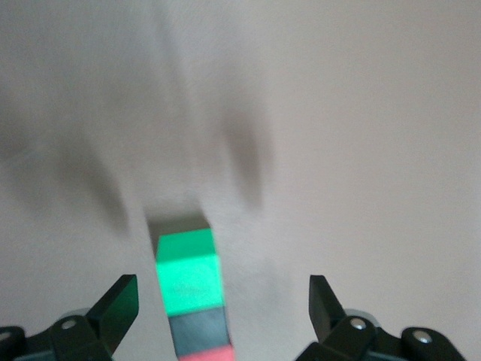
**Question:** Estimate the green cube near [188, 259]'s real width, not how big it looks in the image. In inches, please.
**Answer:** 1.3 inches.

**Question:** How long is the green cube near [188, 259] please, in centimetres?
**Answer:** 4.6 centimetres.

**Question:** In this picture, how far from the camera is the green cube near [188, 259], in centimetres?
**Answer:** 15.1 centimetres.

